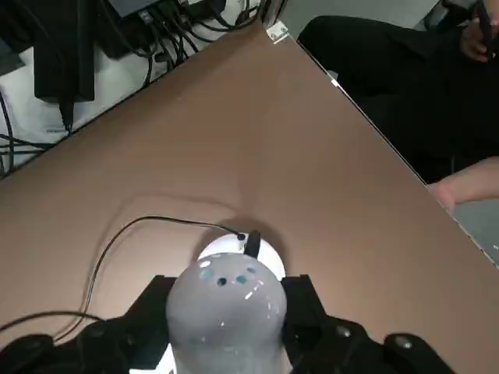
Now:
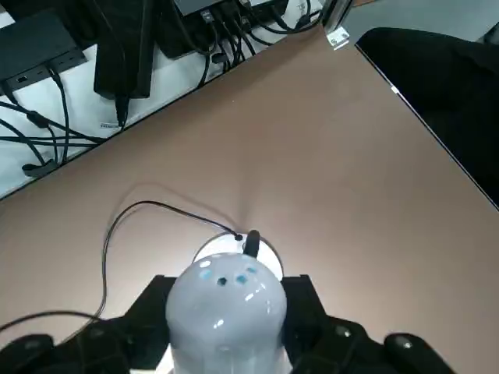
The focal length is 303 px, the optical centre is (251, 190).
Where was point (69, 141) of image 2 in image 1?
[14, 149]
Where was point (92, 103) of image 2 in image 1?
[34, 108]
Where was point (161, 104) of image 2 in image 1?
[108, 106]
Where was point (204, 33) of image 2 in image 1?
[145, 34]
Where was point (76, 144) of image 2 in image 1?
[21, 152]
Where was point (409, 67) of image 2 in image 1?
[352, 54]
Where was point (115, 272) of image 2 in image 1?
[74, 273]
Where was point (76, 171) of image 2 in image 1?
[24, 178]
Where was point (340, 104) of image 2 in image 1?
[282, 96]
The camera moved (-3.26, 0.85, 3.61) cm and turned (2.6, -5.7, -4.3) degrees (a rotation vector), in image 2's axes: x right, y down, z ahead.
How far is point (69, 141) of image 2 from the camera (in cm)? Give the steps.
In image 1: (14, 149)
Lens distortion: small
Without the rotation = (14, 149) rotated by (-2.6, 5.7, 4.3) degrees = (63, 150)
Parallax in y = 150 − 141 = 9 px, too small to triangulate
Depth by eye ≈ 47.6 cm
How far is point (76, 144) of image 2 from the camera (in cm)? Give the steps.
In image 1: (21, 152)
Lens distortion: small
Without the rotation = (21, 152) rotated by (-2.6, 5.7, 4.3) degrees = (69, 153)
Parallax in y = 153 − 144 = 9 px, too small to triangulate
Depth by eye ≈ 47.1 cm
